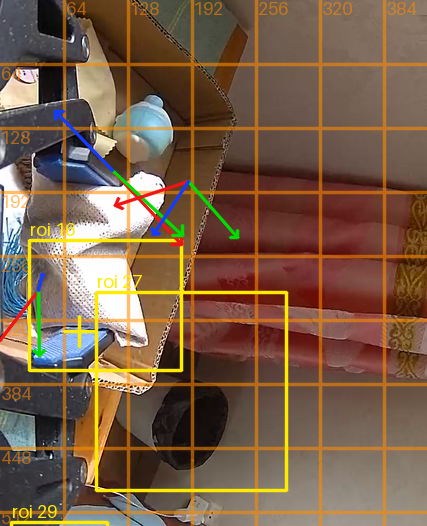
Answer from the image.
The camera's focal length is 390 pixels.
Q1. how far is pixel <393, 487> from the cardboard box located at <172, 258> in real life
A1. 89.5 cm

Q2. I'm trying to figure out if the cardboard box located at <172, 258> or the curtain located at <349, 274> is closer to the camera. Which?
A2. the cardboard box

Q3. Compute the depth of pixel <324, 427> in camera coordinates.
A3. 95.8 cm

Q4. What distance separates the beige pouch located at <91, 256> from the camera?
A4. 13.2 cm

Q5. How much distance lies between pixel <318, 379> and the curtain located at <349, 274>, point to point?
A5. 46.0 cm

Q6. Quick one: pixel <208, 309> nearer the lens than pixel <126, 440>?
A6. yep

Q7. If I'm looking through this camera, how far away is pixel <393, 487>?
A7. 80.1 cm

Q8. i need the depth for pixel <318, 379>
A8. 101.5 cm

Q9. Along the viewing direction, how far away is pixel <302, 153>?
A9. 70.5 cm

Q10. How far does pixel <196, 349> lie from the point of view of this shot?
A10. 99.4 cm

